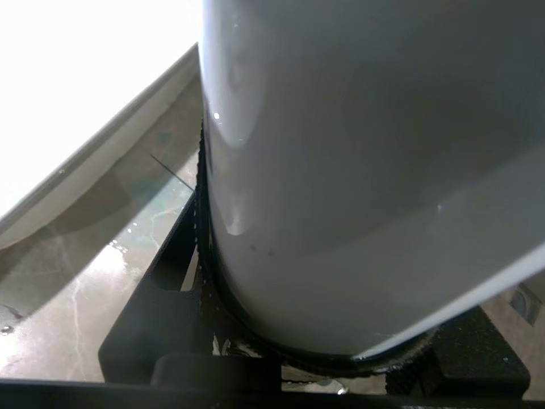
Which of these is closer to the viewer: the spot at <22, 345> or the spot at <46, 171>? Going with the spot at <46, 171>.
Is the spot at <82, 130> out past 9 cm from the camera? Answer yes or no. yes
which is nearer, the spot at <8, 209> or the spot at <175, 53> The closer one is the spot at <8, 209>.
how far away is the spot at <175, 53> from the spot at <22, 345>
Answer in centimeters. Just about 51.4 cm.
